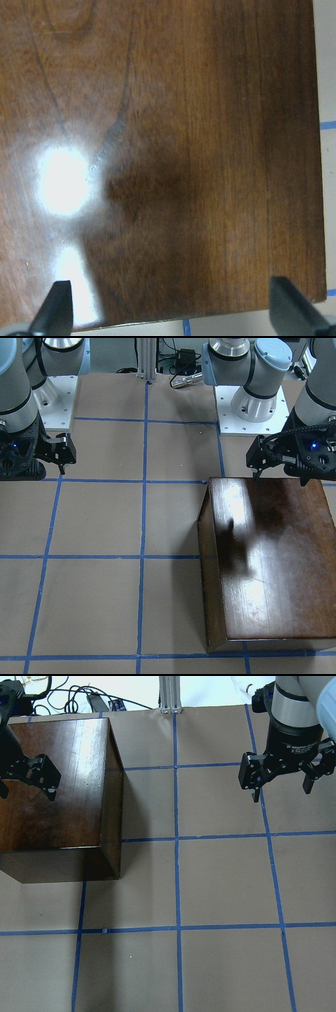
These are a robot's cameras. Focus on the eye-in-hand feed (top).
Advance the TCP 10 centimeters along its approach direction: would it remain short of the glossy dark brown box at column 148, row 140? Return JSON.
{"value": false}
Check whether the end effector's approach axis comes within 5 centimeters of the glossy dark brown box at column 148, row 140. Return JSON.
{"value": false}
